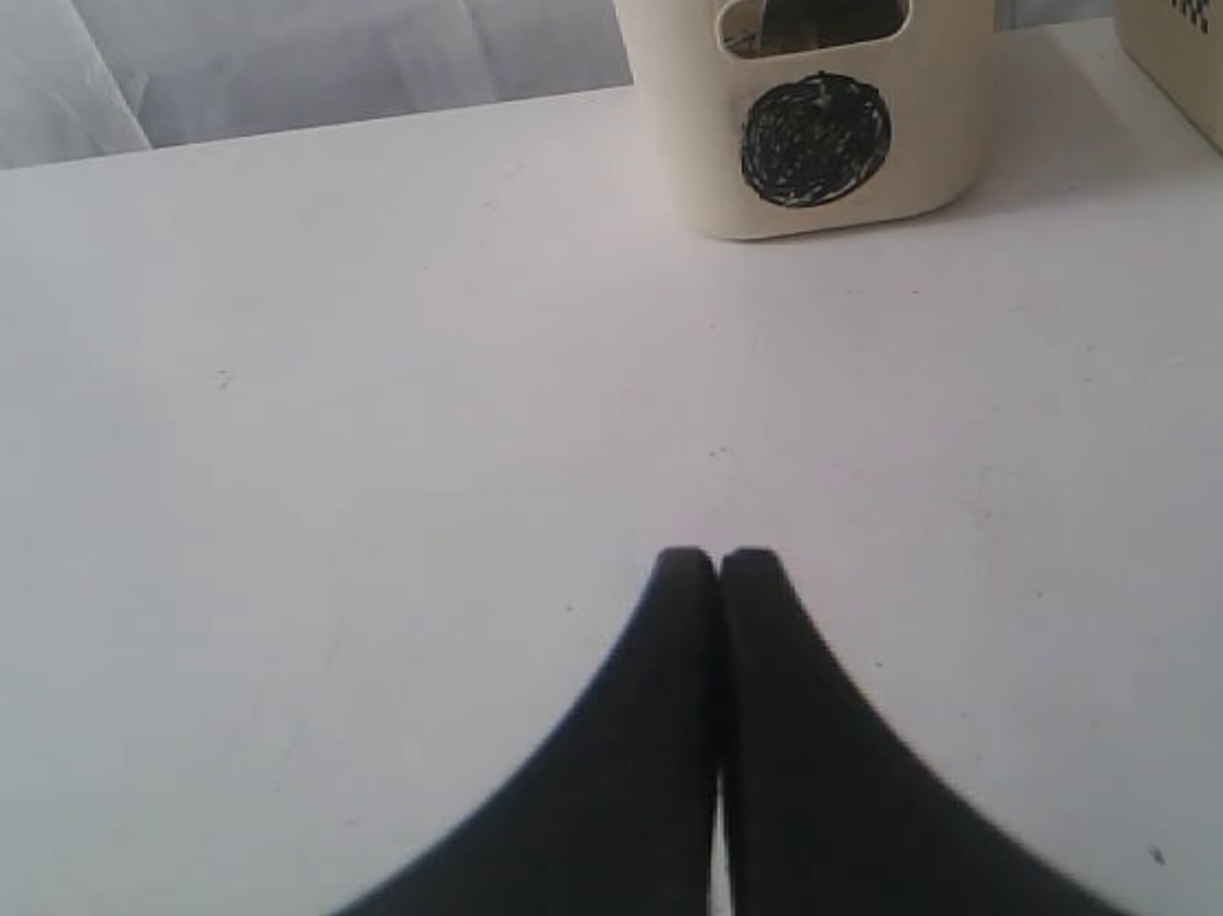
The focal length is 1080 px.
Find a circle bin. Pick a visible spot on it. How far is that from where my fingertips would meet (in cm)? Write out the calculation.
Where the fingertips would meet: at (719, 627), depth ≈ 12.0 cm
Circle bin: at (811, 65), depth ≈ 45.0 cm
Forward = object depth - fingertip depth = 45.0 - 12.0 = 33.0 cm
Right of the fingertips ≈ 4.3 cm
Down from the fingertips ≈ -14.5 cm
Distance = sqrt(forward^2 + right^2 + down^2) = sqrt(33.0^2 + 4.3^2 + (-14.5)^2) = 36.3 cm
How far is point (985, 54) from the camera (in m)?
0.476
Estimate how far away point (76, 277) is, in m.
0.592
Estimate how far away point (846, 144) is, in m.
0.474
